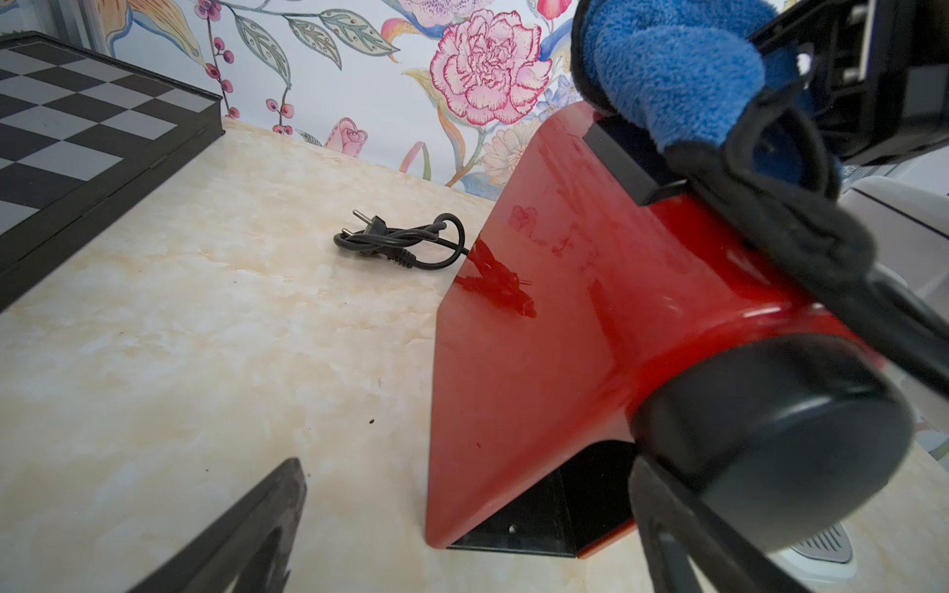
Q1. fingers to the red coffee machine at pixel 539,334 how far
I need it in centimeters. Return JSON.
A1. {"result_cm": 6.5}

